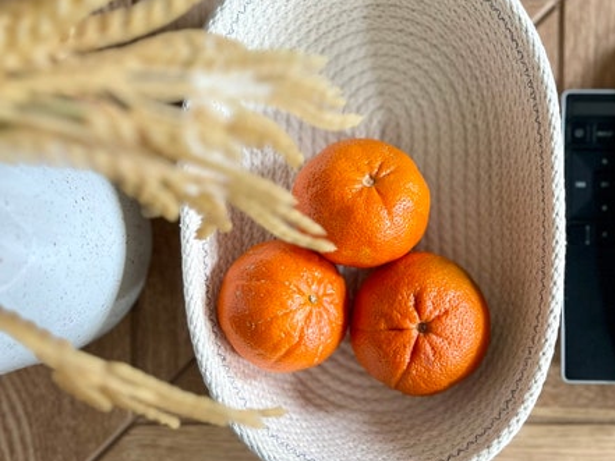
### From the camera, how far is the spot at pixel 555,28 in centimeters? Write numbers in words.
seventy-five centimetres

### Estimate the distance between the camera and the mandarin orange at 420,323. Measure in centimeters. Write numbers in words.
sixty-six centimetres

### Is the separation between the spot at pixel 585,87 and the camera under 51 centimetres? Answer yes or no.
no

### How much is the distance from the mandarin orange at 420,323 to the spot at pixel 506,234 in centimeters? Write numbers in words.
eight centimetres

### How far does the camera sit from the spot at pixel 495,287 in centimeters? Write numbers in words.
seventy-two centimetres

